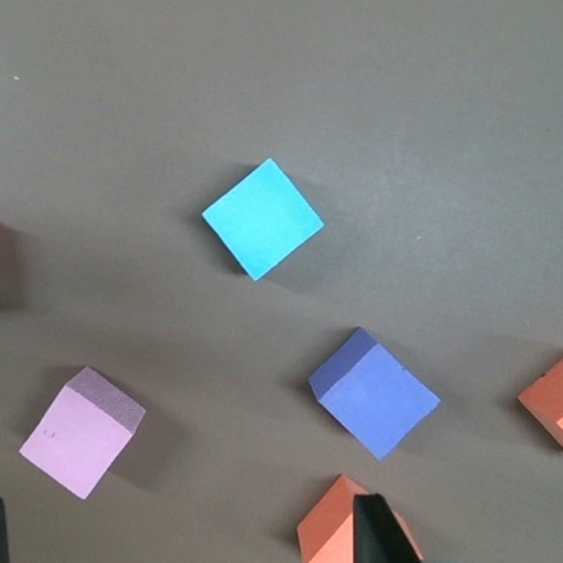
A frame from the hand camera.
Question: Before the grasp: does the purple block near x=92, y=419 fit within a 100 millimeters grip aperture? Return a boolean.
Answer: True

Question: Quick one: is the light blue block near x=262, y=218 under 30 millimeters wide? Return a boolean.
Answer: False

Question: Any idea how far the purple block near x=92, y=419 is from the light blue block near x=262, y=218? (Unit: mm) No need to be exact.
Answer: 184 millimeters.

